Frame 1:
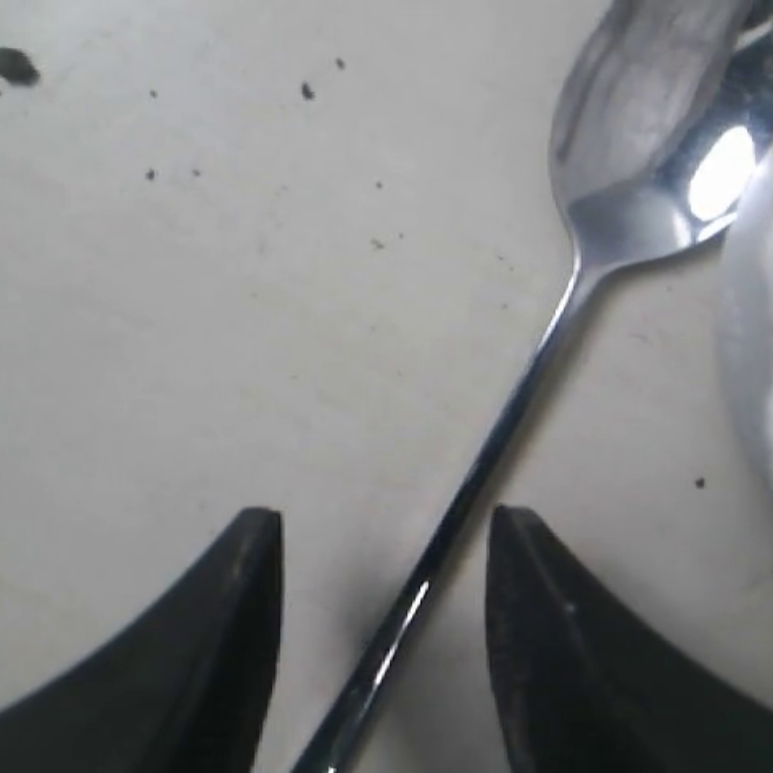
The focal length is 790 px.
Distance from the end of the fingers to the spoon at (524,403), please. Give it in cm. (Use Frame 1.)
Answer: 4.1 centimeters
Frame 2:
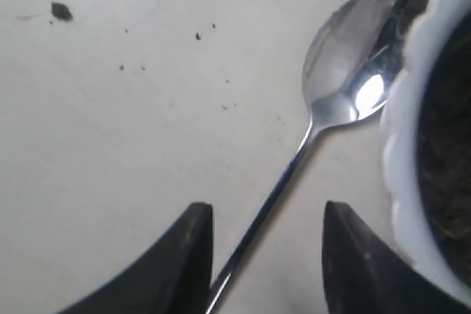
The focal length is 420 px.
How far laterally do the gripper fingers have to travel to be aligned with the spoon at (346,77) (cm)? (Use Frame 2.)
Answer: right: 3.1 centimeters
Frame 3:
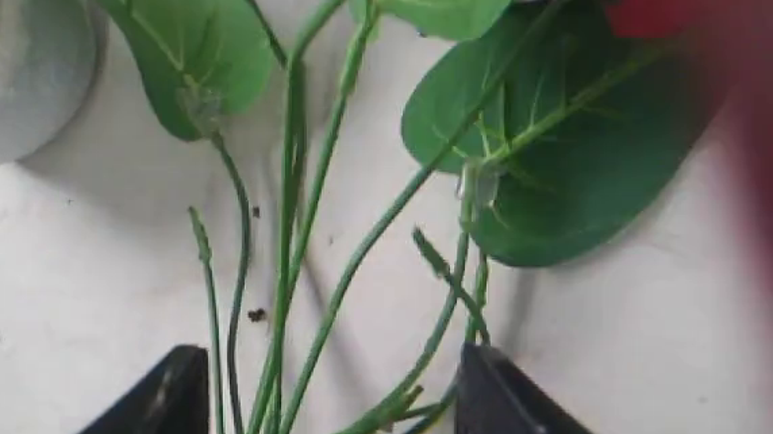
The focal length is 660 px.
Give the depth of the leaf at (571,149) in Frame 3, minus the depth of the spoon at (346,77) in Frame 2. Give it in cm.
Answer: 3.1 centimeters
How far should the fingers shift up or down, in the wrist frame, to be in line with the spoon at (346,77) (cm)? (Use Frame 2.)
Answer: up: 2.9 centimeters
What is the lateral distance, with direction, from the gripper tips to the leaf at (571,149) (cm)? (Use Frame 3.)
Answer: right: 7.1 centimeters
